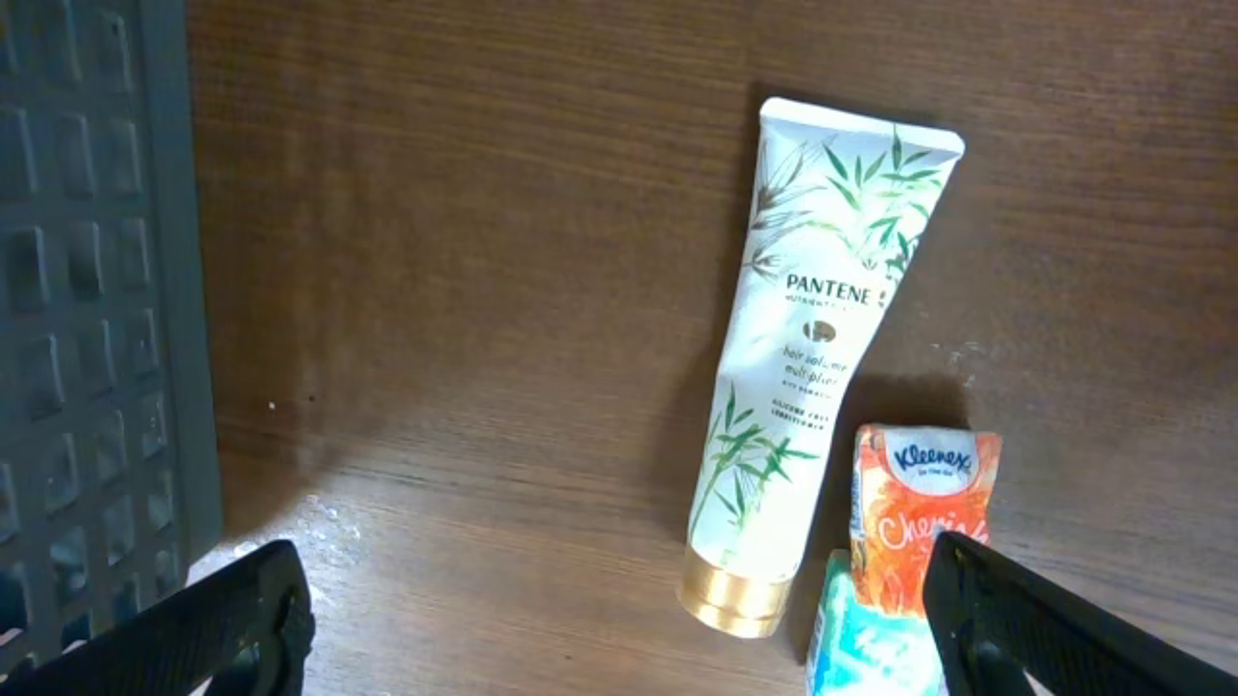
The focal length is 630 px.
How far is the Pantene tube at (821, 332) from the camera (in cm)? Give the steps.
Real size ≈ 21.1 cm
Edge pixels: (761, 634), (864, 118)
Apparent size = √((864 - 761)² + (634 - 118)²) = 526 px
Distance = focal length · real size / apparent size = 630 · 21.1 / 526 = 25.3 cm
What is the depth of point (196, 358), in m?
0.300
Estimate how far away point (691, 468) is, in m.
0.295
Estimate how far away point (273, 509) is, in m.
0.331
